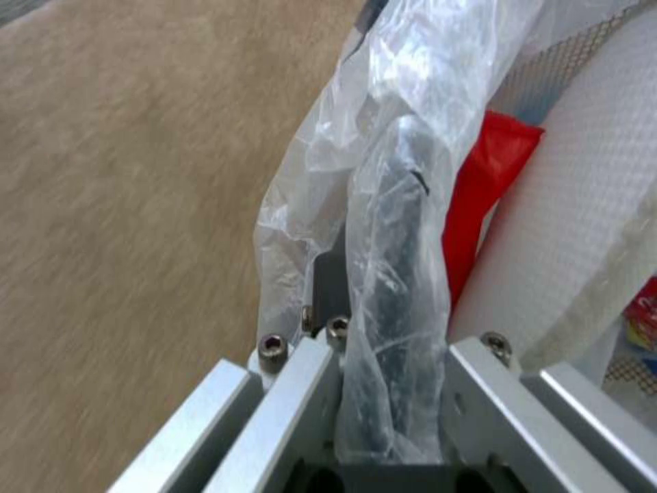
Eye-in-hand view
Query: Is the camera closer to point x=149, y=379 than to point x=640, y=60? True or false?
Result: False.
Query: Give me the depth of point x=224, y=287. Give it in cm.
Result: Approx. 37.5cm.
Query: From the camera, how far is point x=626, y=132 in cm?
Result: Approx. 11.5cm.
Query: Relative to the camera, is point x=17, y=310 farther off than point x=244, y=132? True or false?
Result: False.
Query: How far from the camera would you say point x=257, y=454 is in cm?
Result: Approx. 6.2cm.
